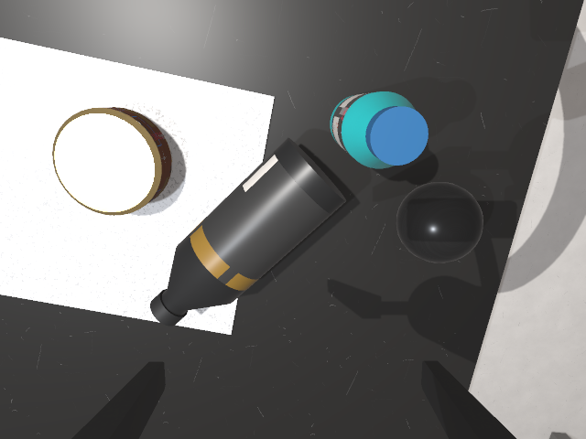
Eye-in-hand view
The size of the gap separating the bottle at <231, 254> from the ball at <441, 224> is 4.6 cm.
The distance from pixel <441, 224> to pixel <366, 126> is 11.1 cm.
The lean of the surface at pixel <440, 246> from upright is 68 degrees.
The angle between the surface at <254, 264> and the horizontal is 28 degrees.
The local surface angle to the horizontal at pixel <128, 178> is 0 degrees.
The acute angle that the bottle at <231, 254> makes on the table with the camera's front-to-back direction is 47 degrees.
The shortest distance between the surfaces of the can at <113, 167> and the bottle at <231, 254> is 4.1 cm.
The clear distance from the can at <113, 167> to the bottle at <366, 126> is 13.7 cm.
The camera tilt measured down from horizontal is 73 degrees.
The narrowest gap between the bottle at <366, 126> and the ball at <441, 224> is 4.4 cm.
